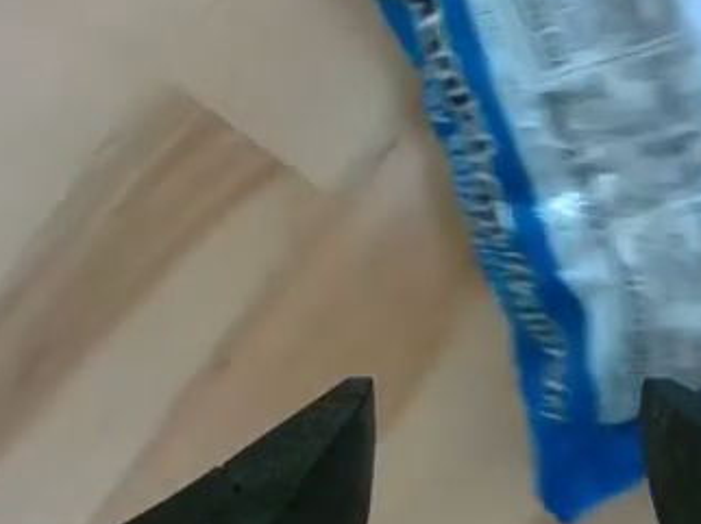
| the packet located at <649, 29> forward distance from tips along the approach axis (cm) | 3.2 |
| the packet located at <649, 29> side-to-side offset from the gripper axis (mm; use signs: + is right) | +25 |
